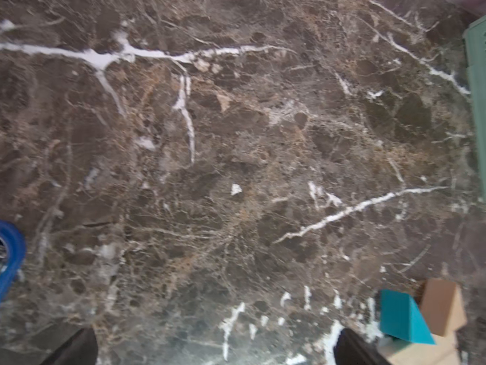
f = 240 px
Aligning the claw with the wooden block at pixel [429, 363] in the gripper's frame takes 23.1 centimetres to the right and 17.3 centimetres down.
